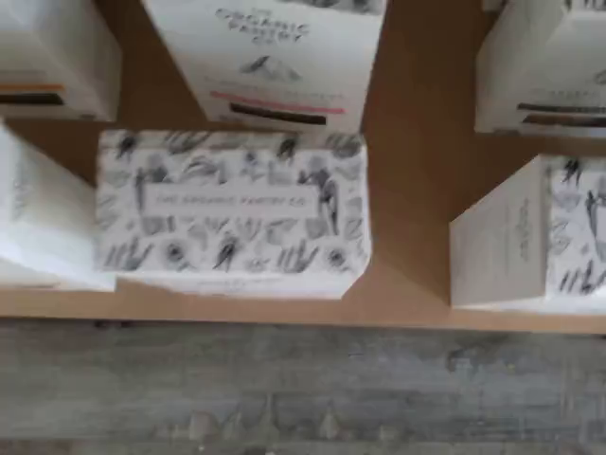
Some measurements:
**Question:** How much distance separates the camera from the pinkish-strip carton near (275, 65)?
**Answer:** 332 mm

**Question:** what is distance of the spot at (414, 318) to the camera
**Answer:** 427 mm

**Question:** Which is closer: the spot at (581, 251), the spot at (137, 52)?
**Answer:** The spot at (581, 251)

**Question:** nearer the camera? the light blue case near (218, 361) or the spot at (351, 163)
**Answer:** I can't see the light blue case here.

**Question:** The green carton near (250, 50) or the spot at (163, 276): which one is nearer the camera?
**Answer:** There isn't a green carton in this view.

